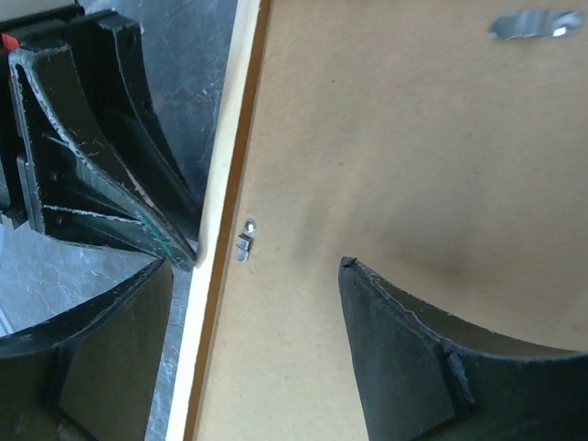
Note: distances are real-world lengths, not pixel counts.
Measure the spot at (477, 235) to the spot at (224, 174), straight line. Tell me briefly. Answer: Around 12.1 centimetres, point to point.
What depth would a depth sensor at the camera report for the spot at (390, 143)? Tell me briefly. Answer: Around 15.8 centimetres.
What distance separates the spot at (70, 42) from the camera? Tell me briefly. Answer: It's 16.5 centimetres away.
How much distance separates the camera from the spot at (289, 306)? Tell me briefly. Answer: I'd say 19.3 centimetres.
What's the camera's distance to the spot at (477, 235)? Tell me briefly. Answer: The spot at (477, 235) sits about 14.2 centimetres away.
